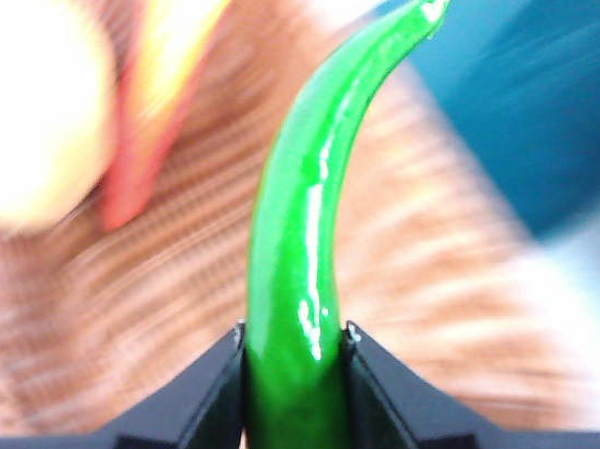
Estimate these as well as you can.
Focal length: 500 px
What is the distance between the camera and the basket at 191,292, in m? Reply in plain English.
The basket at 191,292 sits about 0.254m away.
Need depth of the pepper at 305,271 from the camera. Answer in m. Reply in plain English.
0.102m.
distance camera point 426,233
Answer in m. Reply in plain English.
0.229m, roughly.
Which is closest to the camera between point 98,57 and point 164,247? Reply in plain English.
Pretty sure it's point 98,57.
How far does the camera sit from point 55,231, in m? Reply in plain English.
Maybe 0.256m.
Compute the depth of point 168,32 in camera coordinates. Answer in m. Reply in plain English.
I'd estimate 0.233m.
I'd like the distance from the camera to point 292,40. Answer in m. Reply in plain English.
0.249m or so.
